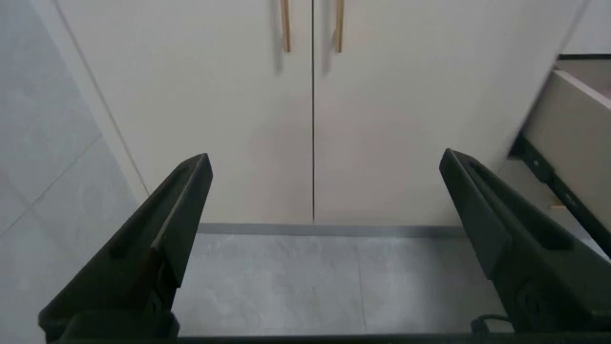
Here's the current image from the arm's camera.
The image puts the closed cabinet doors at pixel 314,105 at a depth of sixty centimetres.
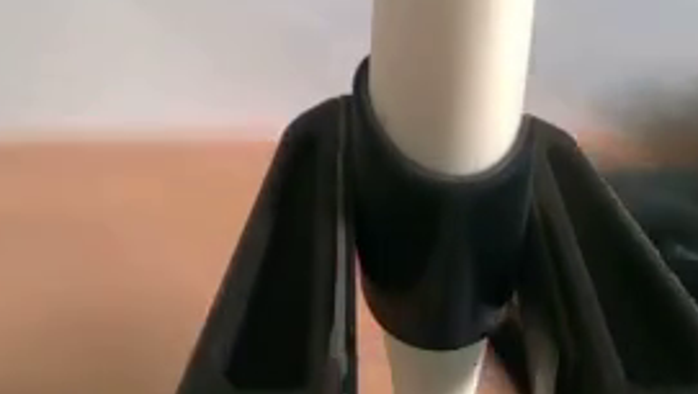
The image puts the surface at 184,158 at a depth of eighty-three centimetres.
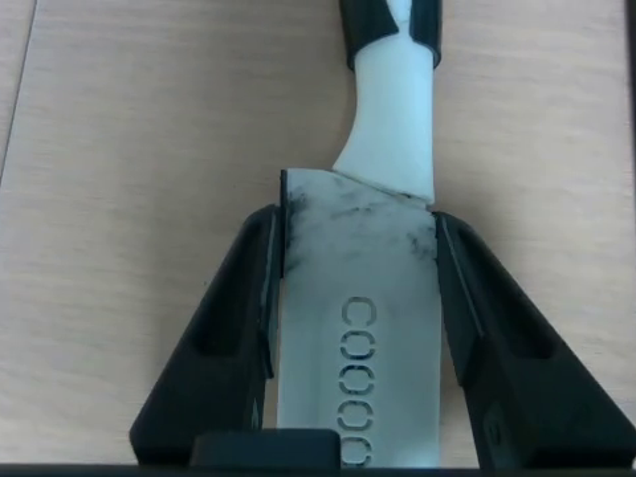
The image puts the surface at 619,186 at a depth of fifteen centimetres.
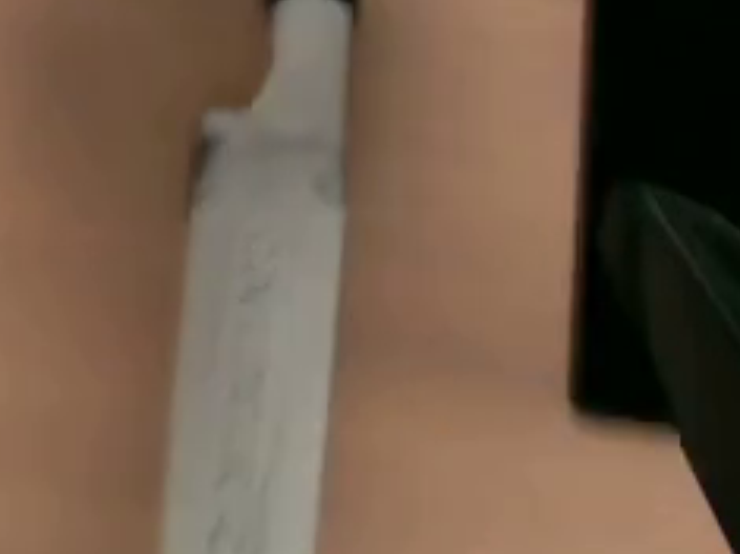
The image puts the knife at pixel 262,341 at a depth of twenty-nine centimetres.
